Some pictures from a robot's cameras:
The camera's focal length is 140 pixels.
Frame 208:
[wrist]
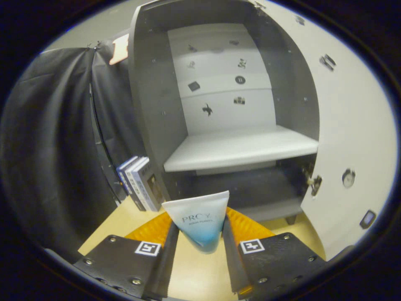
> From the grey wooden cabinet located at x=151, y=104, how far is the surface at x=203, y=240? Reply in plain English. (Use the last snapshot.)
It comes to 0.261m.
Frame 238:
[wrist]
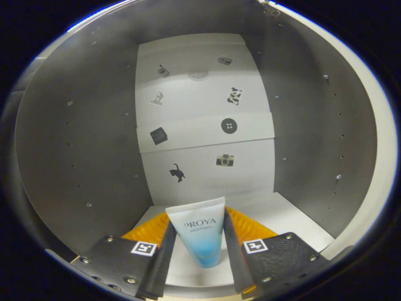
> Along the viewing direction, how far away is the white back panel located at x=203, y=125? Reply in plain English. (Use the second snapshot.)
It's 0.312m away.
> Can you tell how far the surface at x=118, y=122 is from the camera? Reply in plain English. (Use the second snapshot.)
Its depth is about 0.248m.
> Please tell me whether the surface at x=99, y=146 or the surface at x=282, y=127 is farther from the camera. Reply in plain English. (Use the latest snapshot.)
Probably the surface at x=282, y=127.
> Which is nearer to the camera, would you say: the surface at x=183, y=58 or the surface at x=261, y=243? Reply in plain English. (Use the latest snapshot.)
The surface at x=261, y=243 is closer.
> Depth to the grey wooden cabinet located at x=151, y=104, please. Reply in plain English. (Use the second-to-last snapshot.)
Maybe 0.240m.
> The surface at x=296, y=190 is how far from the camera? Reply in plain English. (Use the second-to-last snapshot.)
The depth is 0.314m.
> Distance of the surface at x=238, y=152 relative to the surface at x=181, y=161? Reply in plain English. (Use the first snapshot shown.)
My estimate is 0.110m.
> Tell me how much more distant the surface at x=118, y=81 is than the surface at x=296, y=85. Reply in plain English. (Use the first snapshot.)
Close to 0.310m.
